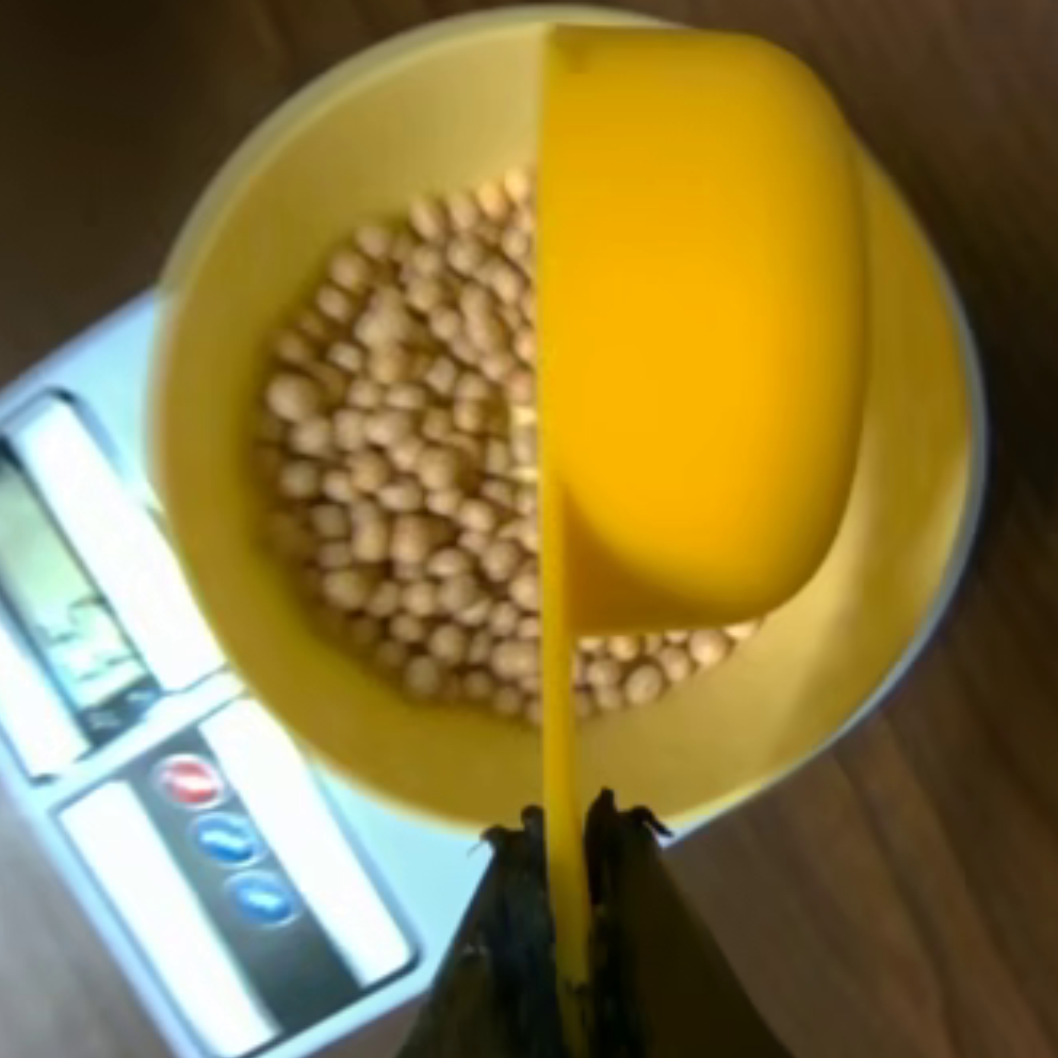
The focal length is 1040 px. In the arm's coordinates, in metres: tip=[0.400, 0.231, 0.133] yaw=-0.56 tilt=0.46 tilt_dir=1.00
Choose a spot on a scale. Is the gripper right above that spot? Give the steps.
Scale: at (276, 896)
Going straight down, the gripper lands at: (547, 775)
Gap right in the image ~ -0.057 m
Gap up in the image ~ -0.036 m
Image right, in the arm's axes = (cos(yaw), sin(yaw)) = (cos(-0.56), sin(-0.56)) = (0.847, -0.531)
Image up, in the arm's axes = (-sin(yaw), cos(yaw)) = (0.531, 0.847)
Move = gap right * image right + gap up * image up = -0.057 * (0.847, -0.531) + (-0.036) * (0.531, 0.847) = (-0.067, 0.000) m
New position = tip + move = (0.400, 0.231) + (-0.067, 0.000) = (0.333, 0.231) m
Length of the move = sqrt((-0.067)**2 + 0.000**2) = 0.067 m
Lined up (within 0.02 m)? 0.067 >= 0.02, so no
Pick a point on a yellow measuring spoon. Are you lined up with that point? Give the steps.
Yellow measuring spoon: at (701, 292)
Going straight down, the gripper lands at: (547, 775)
Gap right in the image ~ 0.016 m
Gap up in the image ~ 0.059 m
Image right, in the arm's axes = (cos(yaw), sin(yaw)) = (cos(-0.56), sin(-0.56)) = (0.847, -0.531)
Image up, in the arm's axes = (-sin(yaw), cos(yaw)) = (0.531, 0.847)
Move = gap right * image right + gap up * image up = 0.016 * (0.847, -0.531) + 0.059 * (0.531, 0.847) = (0.045, 0.041) m
New position = tip + move = (0.400, 0.231) + (0.045, 0.041) = (0.445, 0.272) m
Length of the move = sqrt(0.045**2 + 0.041**2) = 0.061 m
Lined up (within 0.02 m)? 0.061 >= 0.02, so no
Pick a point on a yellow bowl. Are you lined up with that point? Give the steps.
Yellow bowl: at (410, 126)
Going straight down, the gripper lands at: (547, 775)
Gap right in the image ~ -0.020 m
Gap up in the image ~ 0.100 m
Image right, in the arm's axes = (cos(yaw), sin(yaw)) = (cos(-0.56), sin(-0.56)) = (0.847, -0.531)
Image up, in the arm's axes = (-sin(yaw), cos(yaw)) = (0.531, 0.847)
Move = gap right * image right + gap up * image up = -0.020 * (0.847, -0.531) + 0.100 * (0.531, 0.847) = (0.036, 0.095) m
New position = tip + move = (0.400, 0.231) + (0.036, 0.095) = (0.436, 0.326) m
Length of the move = sqrt(0.036**2 + 0.095**2) = 0.102 m
Lined up (within 0.02 m)? 0.102 >= 0.02, so no
